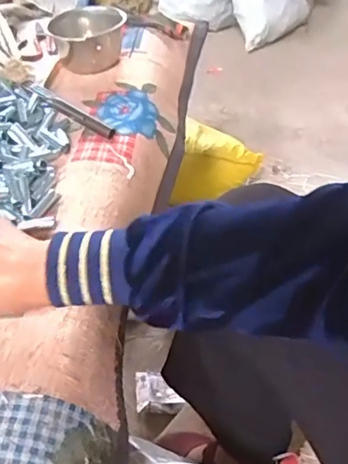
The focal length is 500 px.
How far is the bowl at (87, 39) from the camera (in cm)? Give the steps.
Edge pixels: (47, 27), (123, 27)
True size ≈ 11.9 cm
Apparent size = 123 − 47 = 76 px
Depth = focal length × true size ÷ apparent size = 500 × 11.9 ÷ 76 = 78.3 cm
